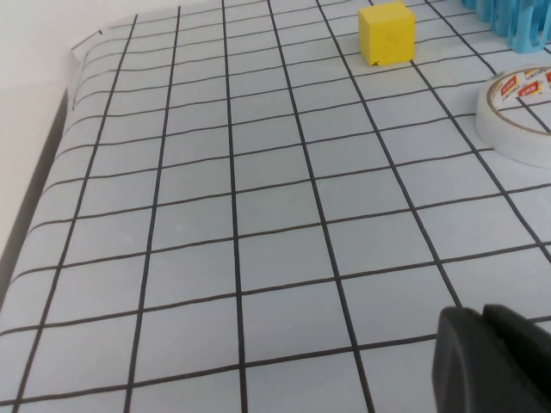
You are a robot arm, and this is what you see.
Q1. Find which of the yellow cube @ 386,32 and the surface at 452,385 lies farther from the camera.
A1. the yellow cube @ 386,32

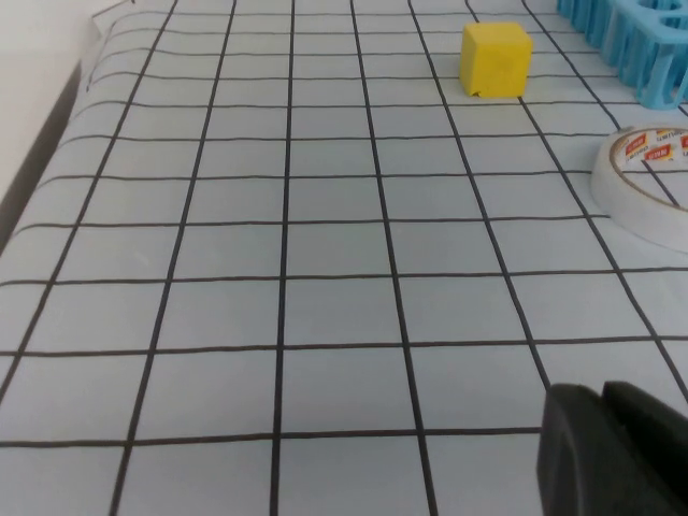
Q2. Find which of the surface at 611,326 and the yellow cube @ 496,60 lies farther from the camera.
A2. the yellow cube @ 496,60

